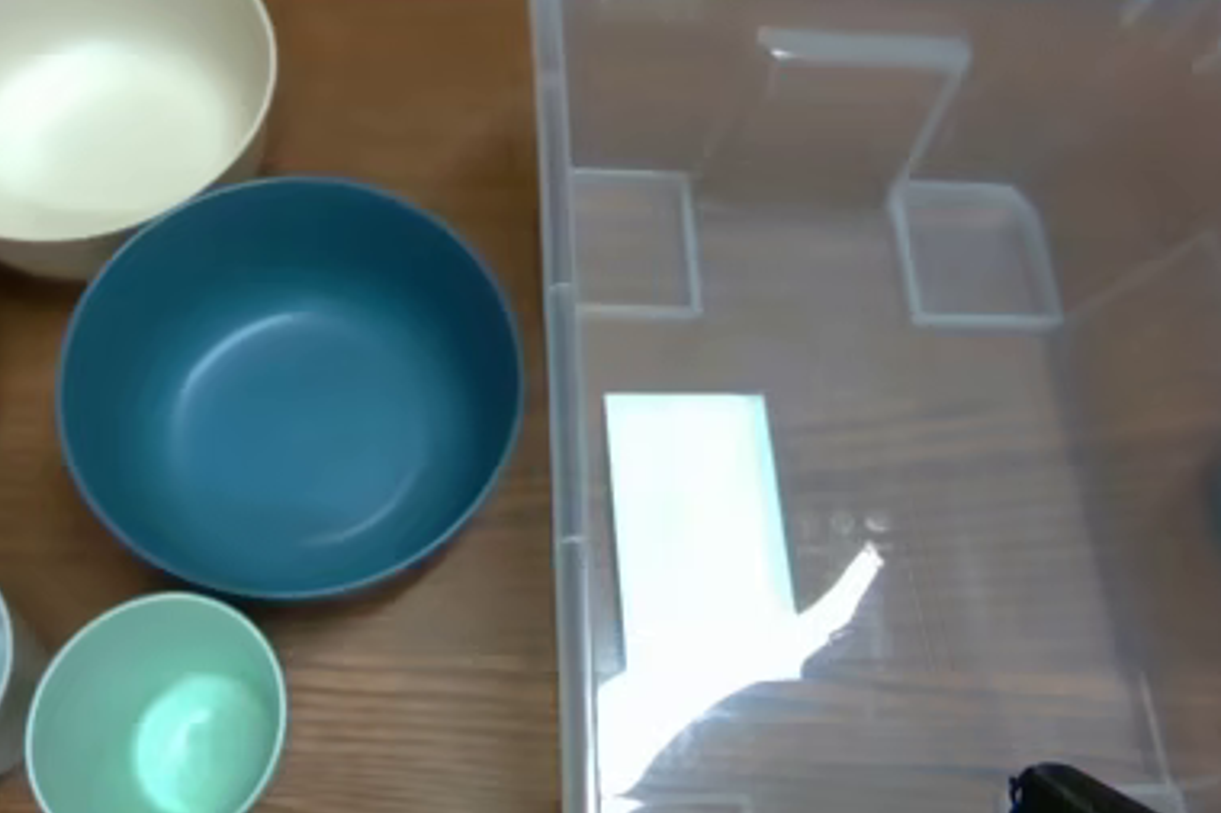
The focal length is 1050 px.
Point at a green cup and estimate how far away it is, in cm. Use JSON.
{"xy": [159, 698], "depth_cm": 38.9}
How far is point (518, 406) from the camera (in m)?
0.379
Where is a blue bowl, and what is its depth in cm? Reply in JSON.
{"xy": [287, 384], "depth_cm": 44.7}
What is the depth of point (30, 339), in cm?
44.9
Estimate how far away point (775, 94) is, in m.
0.440
